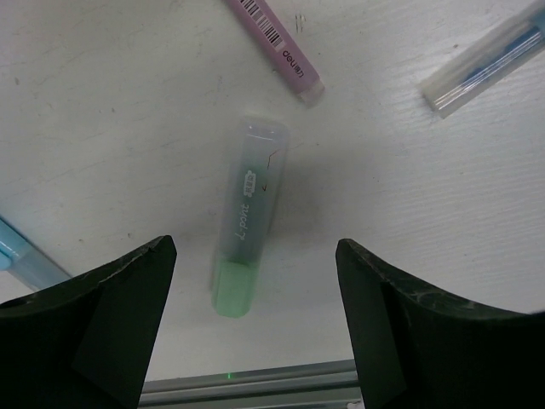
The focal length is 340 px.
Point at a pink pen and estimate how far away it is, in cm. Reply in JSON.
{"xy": [254, 13], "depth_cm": 12.4}
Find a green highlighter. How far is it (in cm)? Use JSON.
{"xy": [256, 172], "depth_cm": 15.8}
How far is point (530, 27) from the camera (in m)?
0.116
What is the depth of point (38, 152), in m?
0.175
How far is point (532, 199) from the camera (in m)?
0.152
